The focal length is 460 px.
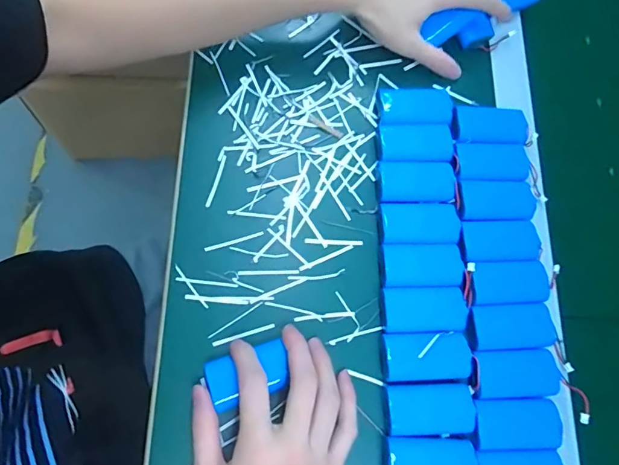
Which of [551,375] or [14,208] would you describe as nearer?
[551,375]

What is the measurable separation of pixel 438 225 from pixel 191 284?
216 mm

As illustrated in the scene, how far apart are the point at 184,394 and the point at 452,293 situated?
0.229 metres

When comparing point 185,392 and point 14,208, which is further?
point 14,208

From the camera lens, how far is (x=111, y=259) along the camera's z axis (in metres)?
0.539

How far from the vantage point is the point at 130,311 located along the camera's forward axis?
19.88 inches

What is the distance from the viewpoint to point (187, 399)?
0.353 m

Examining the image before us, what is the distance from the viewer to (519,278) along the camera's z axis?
0.396 meters

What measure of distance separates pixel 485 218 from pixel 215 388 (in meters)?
0.269

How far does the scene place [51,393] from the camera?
1.328 feet

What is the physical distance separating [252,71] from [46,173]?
0.884 meters

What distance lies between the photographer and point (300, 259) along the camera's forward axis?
15.48 inches

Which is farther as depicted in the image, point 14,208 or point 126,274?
point 14,208

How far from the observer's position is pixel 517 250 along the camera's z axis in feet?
1.319

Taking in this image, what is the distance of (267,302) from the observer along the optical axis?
38.0 cm

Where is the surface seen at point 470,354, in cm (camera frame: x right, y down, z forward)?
(12.9, 9.8, 37.0)

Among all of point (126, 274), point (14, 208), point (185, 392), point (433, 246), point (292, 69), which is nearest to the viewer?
point (185, 392)

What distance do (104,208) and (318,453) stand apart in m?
0.919

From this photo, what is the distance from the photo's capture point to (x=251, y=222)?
398 millimetres

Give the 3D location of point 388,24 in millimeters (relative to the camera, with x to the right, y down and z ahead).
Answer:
(73, -191, 426)

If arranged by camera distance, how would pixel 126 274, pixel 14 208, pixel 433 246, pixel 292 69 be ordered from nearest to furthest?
pixel 433 246
pixel 292 69
pixel 126 274
pixel 14 208

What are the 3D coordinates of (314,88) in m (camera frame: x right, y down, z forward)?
(0.005, -0.138, 0.442)

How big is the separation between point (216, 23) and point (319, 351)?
281mm
